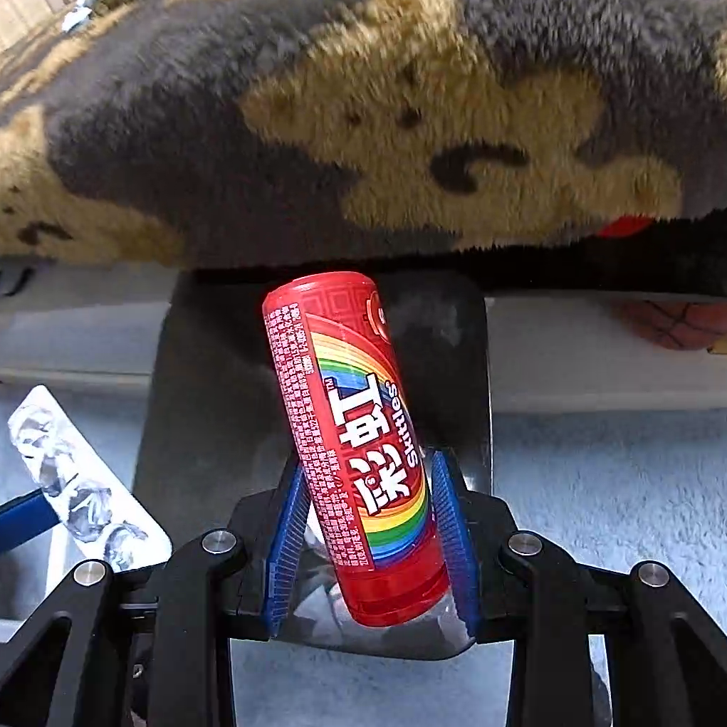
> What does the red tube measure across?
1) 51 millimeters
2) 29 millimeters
2
